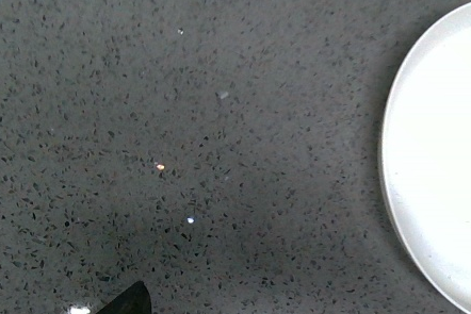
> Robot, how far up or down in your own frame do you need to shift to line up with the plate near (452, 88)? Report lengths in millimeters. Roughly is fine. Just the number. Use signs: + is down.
-9
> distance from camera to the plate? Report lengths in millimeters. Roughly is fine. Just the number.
244
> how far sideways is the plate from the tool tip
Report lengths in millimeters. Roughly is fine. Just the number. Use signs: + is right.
88
